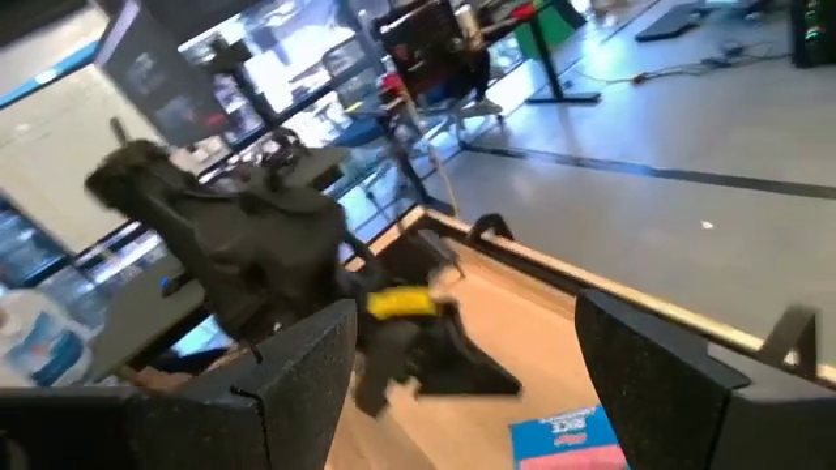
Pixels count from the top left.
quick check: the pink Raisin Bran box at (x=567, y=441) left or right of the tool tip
Right for the pink Raisin Bran box.
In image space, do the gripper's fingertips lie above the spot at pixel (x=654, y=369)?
Yes.
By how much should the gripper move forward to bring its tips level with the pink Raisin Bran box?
17.5 cm forward.
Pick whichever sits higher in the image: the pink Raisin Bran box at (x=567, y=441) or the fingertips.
In the image, the fingertips appear higher than the pink Raisin Bran box at (x=567, y=441).
